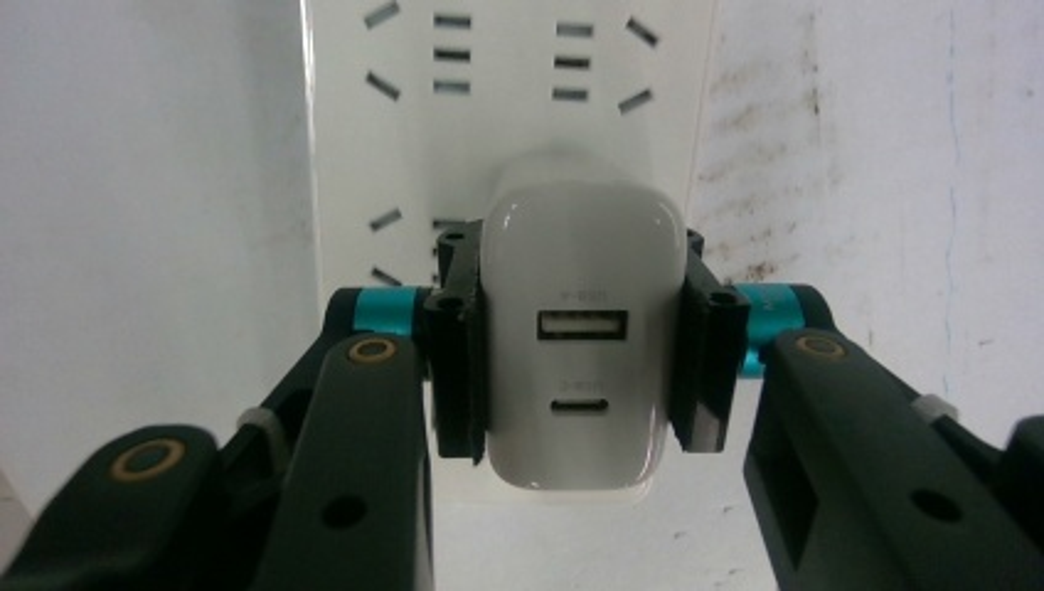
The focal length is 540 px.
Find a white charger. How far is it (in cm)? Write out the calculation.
Position in the image: (582, 264)
Endpoints: (488, 321), (673, 321)
Apparent span = 673 − 488 = 185 px
Physical span ≈ 2.4 cm
Distance = focal length × physical span ÷ apparent span = 540 × 2.4 ÷ 185 = 7.0 cm
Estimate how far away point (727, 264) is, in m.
0.159
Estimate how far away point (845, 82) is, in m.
0.145
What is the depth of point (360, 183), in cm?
11.8
